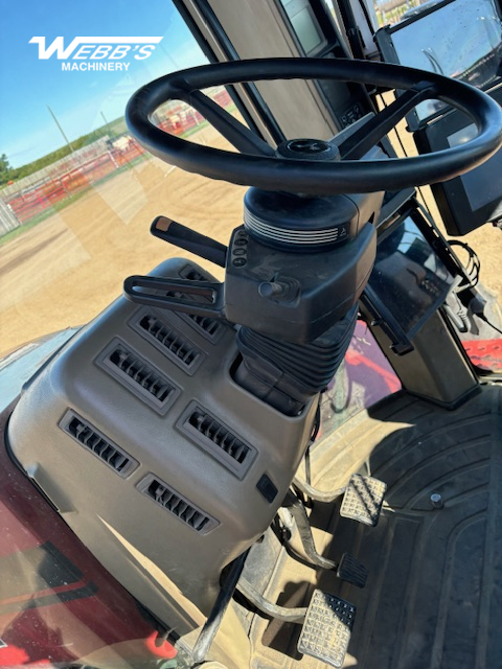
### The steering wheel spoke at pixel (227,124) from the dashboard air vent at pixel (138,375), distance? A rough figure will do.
They're about 0.31 m apart.

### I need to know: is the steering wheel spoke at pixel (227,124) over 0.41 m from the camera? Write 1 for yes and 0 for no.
1

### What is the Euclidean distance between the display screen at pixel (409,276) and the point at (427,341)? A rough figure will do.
They're about 0.14 m apart.

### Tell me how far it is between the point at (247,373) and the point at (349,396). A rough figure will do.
It's about 0.69 m.

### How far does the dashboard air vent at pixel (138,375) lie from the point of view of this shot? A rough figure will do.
That's 0.99 m.

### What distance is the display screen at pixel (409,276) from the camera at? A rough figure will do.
Approximately 1.46 m.

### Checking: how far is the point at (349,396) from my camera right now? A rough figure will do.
Roughly 1.68 m.

